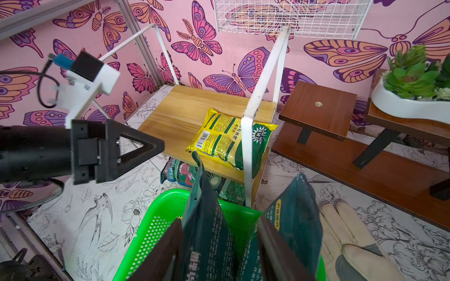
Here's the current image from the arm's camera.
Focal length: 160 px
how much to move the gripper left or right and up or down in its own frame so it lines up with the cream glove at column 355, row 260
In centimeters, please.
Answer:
It's 28.3 cm to the right and 27.9 cm down in the gripper's frame.
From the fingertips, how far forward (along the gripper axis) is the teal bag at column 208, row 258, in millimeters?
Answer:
Looks like 32 mm.
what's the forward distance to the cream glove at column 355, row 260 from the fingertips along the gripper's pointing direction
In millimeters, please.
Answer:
Around 130 mm to go.
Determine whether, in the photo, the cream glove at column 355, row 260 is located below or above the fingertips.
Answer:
The cream glove at column 355, row 260 appears below the fingertips in the photo.
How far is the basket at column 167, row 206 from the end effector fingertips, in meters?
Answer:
I estimate 0.353 m.
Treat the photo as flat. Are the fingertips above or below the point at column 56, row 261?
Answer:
In the photo, the fingertips are above the point at column 56, row 261.
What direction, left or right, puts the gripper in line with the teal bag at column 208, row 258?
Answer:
Left, no doubt.
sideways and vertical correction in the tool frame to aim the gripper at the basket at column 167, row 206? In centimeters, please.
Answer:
Aligning the claw with the basket at column 167, row 206 in the gripper's own frame takes 13.8 cm to the left and 23.7 cm down.
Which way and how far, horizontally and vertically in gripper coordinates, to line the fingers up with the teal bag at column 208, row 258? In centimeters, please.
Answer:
To center the teal bag at column 208, row 258 on the tool axis, the gripper moves 1.4 cm to the left and 8.9 cm down.
